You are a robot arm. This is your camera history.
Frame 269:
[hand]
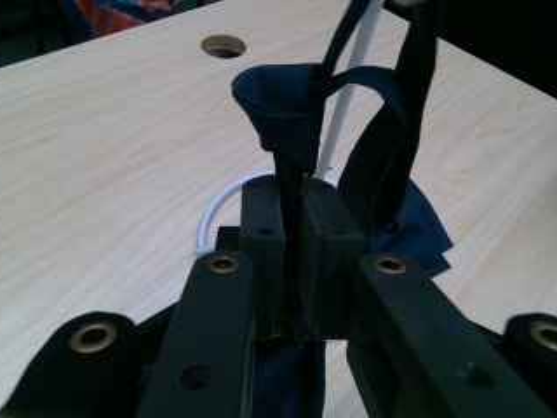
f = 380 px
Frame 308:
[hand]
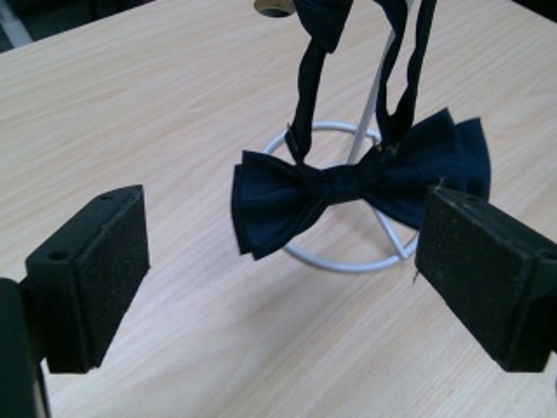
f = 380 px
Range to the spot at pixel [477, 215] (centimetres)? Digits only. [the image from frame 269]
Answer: 31.4
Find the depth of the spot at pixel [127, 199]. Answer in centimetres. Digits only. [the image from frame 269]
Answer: 27.3
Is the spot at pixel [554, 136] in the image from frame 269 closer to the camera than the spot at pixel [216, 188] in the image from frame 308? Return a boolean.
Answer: False
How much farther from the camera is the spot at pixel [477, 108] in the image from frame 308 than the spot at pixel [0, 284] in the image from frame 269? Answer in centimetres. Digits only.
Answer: 14.0
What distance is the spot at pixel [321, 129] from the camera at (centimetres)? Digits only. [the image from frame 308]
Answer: 33.0
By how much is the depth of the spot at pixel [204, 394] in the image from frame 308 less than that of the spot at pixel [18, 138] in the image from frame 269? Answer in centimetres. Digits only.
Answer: 8.1
